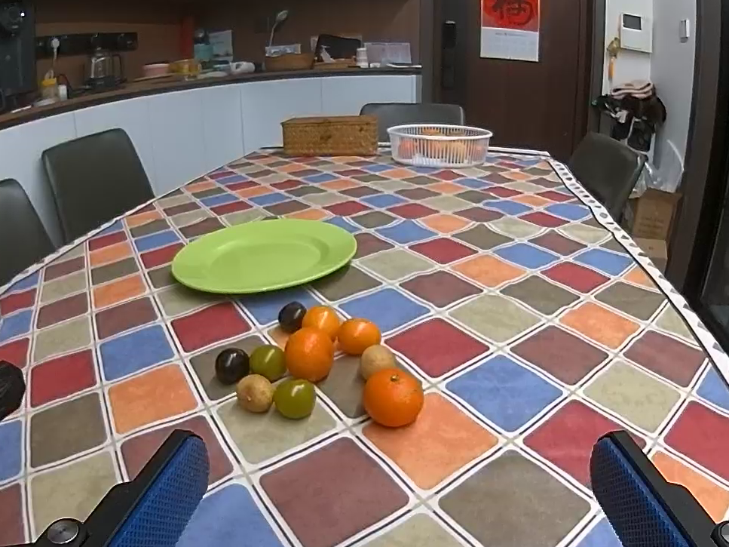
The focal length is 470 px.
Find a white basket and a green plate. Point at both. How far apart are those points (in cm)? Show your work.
White basket: at (436, 147), depth: about 104.7 cm
Green plate: at (256, 256), depth: about 55.0 cm
Gap across the image: about 39.4 cm
Depth gap = 104.7 - 55.0 = 49.7 cm
Total distance = sqrt(gap across the image^2 + depth gap^2) = sqrt(39.4^2 + 49.7^2) = 63.4 cm
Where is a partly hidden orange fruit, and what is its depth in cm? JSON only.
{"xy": [356, 334], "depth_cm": 36.4}
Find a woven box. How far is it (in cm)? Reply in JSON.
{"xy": [327, 133], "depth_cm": 116.8}
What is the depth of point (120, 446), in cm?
26.5
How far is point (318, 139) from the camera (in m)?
1.176
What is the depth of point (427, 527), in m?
0.228
